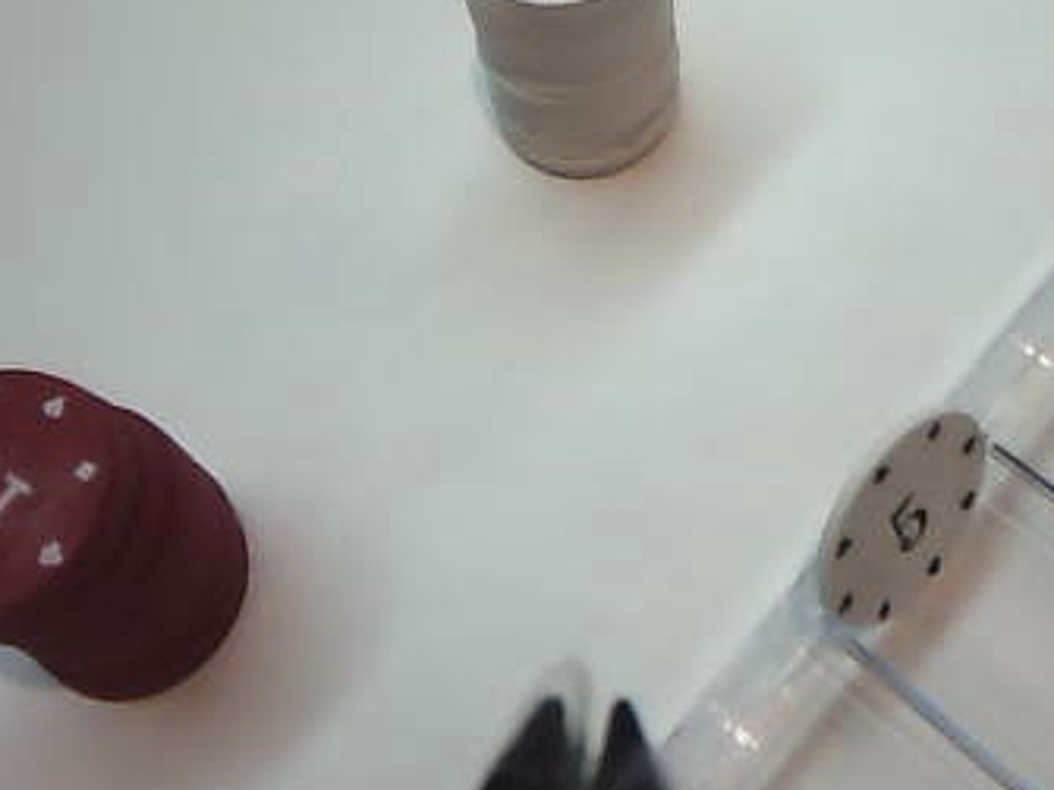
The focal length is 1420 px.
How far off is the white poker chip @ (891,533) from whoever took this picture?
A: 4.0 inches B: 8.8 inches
B
